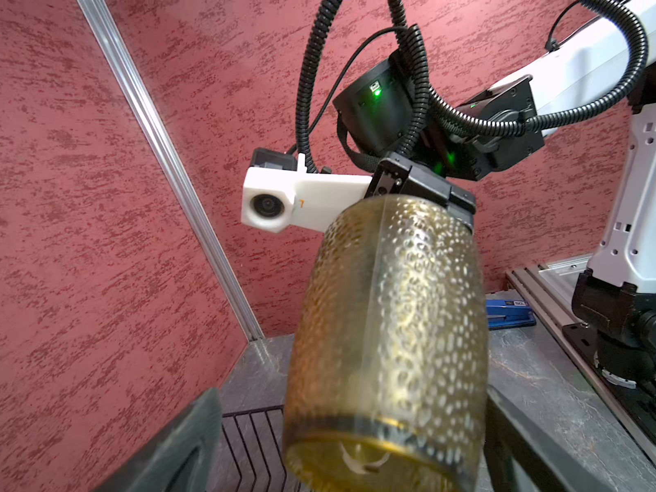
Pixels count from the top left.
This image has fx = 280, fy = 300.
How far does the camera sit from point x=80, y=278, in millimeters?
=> around 491 mm
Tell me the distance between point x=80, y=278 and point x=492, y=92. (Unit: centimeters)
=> around 64.0 cm
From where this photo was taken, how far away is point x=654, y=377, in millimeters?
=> around 317 mm
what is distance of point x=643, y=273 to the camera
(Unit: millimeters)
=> around 281 mm
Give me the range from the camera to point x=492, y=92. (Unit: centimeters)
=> around 24.3 cm
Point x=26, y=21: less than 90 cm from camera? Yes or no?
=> yes
